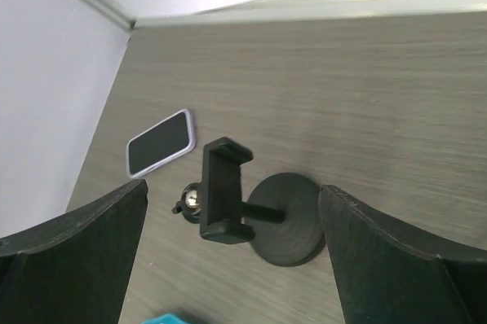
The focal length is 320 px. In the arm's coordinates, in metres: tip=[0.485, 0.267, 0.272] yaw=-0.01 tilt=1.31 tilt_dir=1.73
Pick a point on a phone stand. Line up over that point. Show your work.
Phone stand: pixel (279, 219)
Spot straight below the gripper: (356, 242)
Offset right in the picture ≈ -0.077 m
Offset up in the picture ≈ 0.028 m
Picture right, in the arm's axes = (cos(yaw), sin(yaw)) = (cos(-0.01), sin(-0.01)) = (1.000, -0.010)
Picture up, in the arm's axes = (-sin(yaw), cos(yaw)) = (0.010, 1.000)
Move = offset right * picture right + offset up * picture up = -0.077 * (1.000, -0.010) + 0.028 * (0.010, 1.000) = (-0.077, 0.029) m
New position = tip + move = (0.485, 0.267) + (-0.077, 0.029) = (0.408, 0.296) m
Length of the move = sqrt((-0.077)^2 + 0.029^2) = 0.082 m
Lined up before moving (within 0.02 m)? 0.082 >= 0.02, so no
